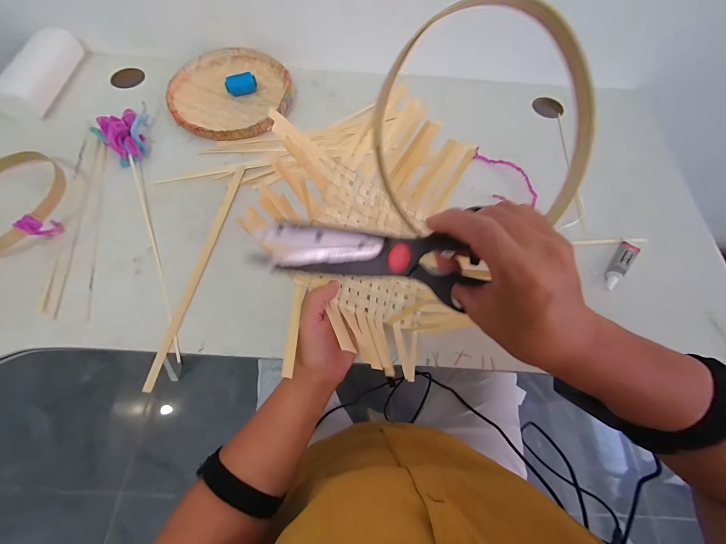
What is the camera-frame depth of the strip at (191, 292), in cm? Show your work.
Opposite edges: (242, 166), (146, 393)
Real size parallel to the image plane ≈ 33.9 cm
Apparent size = √((242 − 146)² + (393 − 166)²) = 246 px
Focal length ≈ 310 px
Distance = focal length × real size ÷ apparent size = 310 × 33.9 ÷ 246 = 42.7 cm
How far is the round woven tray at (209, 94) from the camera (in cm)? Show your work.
Opposite edges: (165, 96), (294, 95)
Real size parallel to the image plane ≈ 23.0 cm
Apparent size = √((294 − 165)² + (96 − 95)²) = 129 px
Distance = focal length × real size ÷ apparent size = 310 × 23.0 ÷ 129 = 55.3 cm
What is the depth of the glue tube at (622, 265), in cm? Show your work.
Opposite edges: (633, 244), (606, 288)
Real size parallel to the image plane ≈ 7.4 cm
Apparent size = √((633 − 606)² + (288 − 244)²) = 52 px
Distance = focal length × real size ÷ apparent size = 310 × 7.4 ÷ 52 = 44.1 cm
